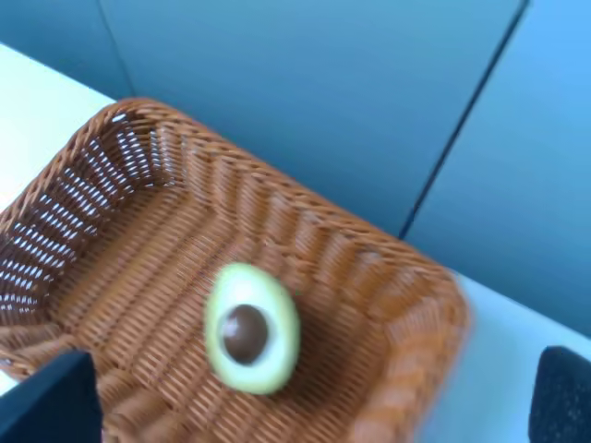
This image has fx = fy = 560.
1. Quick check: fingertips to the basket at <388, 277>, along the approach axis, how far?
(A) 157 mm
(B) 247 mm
B
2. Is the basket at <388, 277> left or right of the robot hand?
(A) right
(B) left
A
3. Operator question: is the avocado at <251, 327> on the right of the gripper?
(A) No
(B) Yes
A
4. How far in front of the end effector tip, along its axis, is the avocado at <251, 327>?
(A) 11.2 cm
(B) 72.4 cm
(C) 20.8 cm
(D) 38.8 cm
C
